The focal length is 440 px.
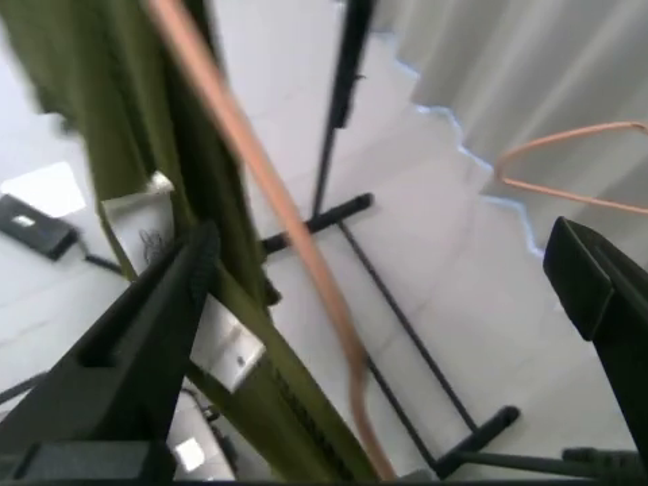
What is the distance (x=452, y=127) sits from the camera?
150.1 centimetres

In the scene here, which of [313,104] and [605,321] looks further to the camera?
[313,104]

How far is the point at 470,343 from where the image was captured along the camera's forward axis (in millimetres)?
1188

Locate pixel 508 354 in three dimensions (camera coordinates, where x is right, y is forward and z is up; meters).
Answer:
(0.515, 1.184, -0.311)

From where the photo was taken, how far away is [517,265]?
130.6 centimetres

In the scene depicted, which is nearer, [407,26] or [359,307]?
[359,307]

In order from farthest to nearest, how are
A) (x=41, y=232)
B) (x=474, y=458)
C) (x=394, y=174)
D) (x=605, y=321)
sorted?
(x=394, y=174) → (x=41, y=232) → (x=474, y=458) → (x=605, y=321)

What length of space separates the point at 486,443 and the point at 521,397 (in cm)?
17.0

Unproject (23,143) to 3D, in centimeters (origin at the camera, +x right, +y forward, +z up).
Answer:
(-84.8, 127.2, 28.1)

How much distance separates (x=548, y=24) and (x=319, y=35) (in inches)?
33.59

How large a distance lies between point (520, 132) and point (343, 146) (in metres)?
0.543

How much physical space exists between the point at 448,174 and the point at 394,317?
53.1 centimetres

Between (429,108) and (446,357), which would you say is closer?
(446,357)

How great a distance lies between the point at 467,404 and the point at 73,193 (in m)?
1.210

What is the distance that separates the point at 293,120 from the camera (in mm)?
1447

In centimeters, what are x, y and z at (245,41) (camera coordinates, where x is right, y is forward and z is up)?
(-27.9, 156.0, 71.7)

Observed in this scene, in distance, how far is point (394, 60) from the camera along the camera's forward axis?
1.607 m

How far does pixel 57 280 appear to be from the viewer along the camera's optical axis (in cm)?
113.2

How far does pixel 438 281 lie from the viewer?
1261 millimetres

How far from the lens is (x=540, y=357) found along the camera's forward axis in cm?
118.9

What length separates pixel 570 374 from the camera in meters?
1.177

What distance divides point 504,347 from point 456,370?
159 millimetres

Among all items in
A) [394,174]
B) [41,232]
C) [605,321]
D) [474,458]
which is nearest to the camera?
[605,321]
